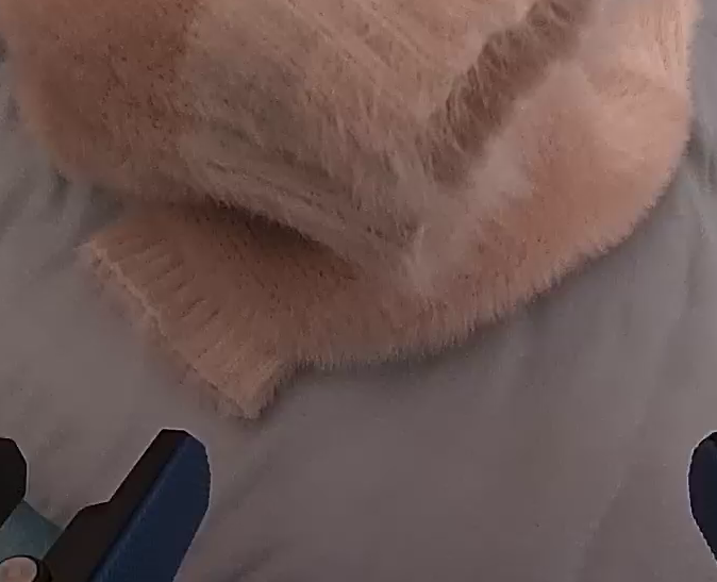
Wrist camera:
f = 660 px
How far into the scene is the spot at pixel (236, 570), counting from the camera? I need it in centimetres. Approx. 18.0 centimetres.
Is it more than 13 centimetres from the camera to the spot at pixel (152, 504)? No.
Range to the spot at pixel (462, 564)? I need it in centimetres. Approx. 17.4 centimetres.
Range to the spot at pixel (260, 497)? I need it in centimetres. Approx. 19.0 centimetres.
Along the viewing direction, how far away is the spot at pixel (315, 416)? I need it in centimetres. Approx. 19.9 centimetres.
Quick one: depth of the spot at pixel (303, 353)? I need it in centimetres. Approx. 20.2 centimetres.
